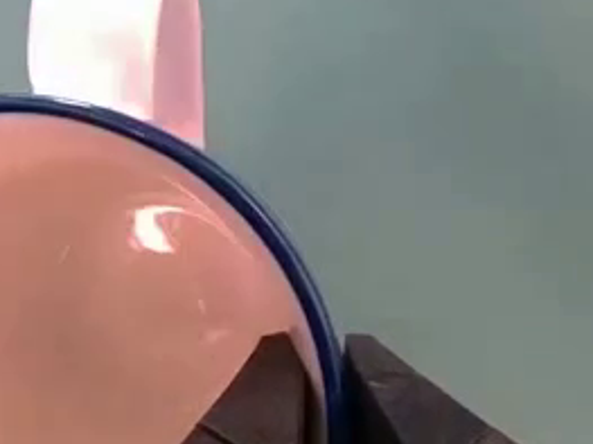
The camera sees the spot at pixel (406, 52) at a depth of 28.0 centimetres.
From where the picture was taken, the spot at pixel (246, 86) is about 27.9 centimetres away.
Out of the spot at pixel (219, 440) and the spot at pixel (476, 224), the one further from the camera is the spot at pixel (476, 224).
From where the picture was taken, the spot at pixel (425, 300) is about 27.4 centimetres away.
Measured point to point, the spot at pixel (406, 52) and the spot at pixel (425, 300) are 9.3 centimetres apart.
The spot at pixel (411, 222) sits 27.6 centimetres from the camera.
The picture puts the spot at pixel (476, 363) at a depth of 27.3 centimetres.
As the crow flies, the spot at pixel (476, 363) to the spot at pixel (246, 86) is 13.5 centimetres.
